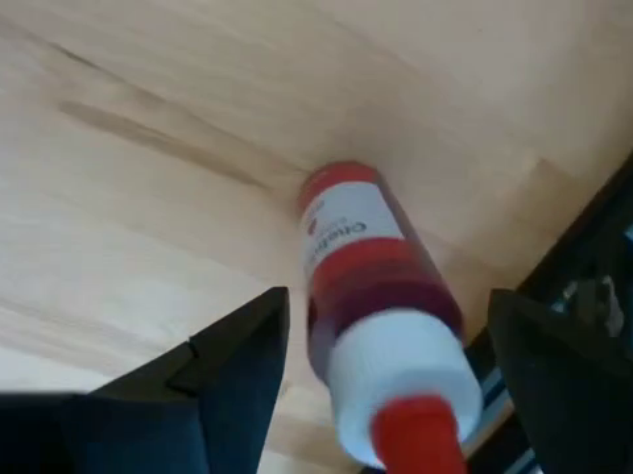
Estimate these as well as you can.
Prompt: Horizontally in the image, which side of the gripper is the white label on?
Response: Left

Prompt: Hey, the place where the white label near column 348, row 216 is: how would the small red bottle near column 387, row 354 have to move to get there, in the camera's left/right, up/down and forward/back?
Response: Left by 0.7cm; up by 2.6cm; forward by 3.9cm

